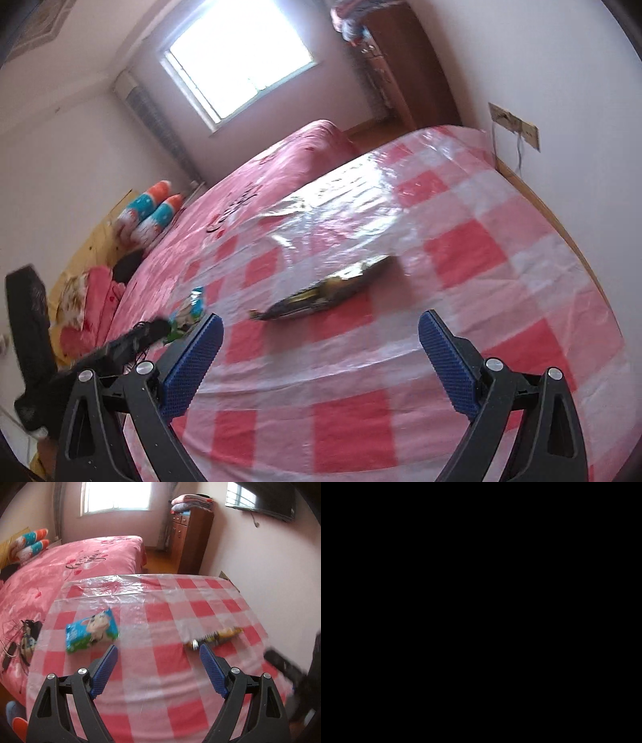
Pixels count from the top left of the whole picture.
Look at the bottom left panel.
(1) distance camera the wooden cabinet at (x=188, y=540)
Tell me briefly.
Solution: Close to 1.258 meters.
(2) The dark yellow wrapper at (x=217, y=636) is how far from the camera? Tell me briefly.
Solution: Roughly 0.226 meters from the viewpoint.
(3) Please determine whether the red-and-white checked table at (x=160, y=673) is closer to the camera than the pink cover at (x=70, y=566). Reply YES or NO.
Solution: YES
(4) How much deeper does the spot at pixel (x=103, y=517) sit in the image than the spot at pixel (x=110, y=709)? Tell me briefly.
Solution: Roughly 1.534 meters.
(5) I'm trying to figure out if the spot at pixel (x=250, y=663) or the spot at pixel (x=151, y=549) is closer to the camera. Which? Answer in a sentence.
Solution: The spot at pixel (x=250, y=663) is in front.
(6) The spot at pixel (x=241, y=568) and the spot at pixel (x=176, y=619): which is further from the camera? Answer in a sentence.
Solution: The spot at pixel (x=241, y=568) is more distant.
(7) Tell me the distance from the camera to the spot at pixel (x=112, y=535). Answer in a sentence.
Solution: It's roughly 1.959 meters from the lens.
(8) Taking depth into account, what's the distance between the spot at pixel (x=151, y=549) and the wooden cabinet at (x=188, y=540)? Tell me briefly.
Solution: Best guess: 1.221 meters.
